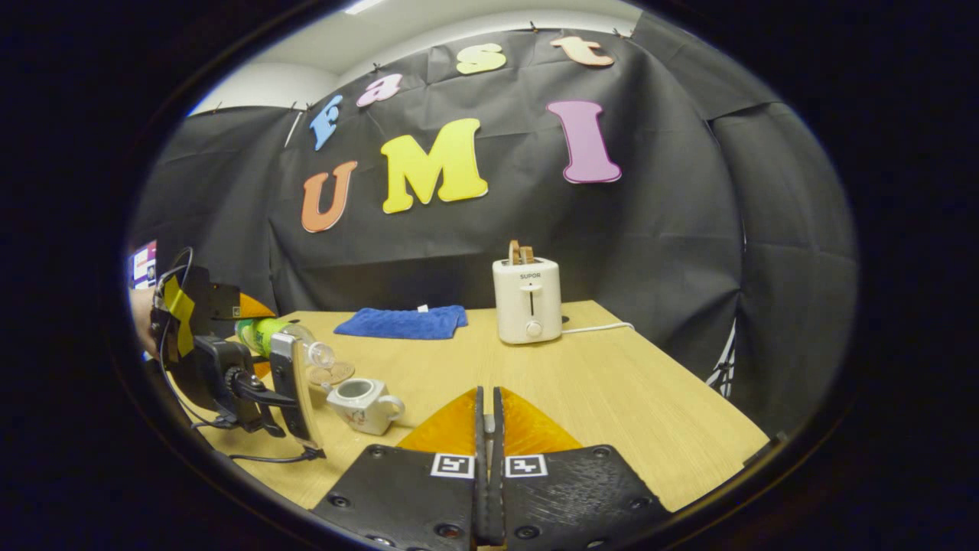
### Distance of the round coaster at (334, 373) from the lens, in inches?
Approximately 13 inches.

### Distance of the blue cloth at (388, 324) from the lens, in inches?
Approximately 23 inches.

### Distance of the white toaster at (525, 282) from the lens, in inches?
Approximately 17 inches.

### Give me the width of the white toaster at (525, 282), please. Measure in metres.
0.12 metres wide.

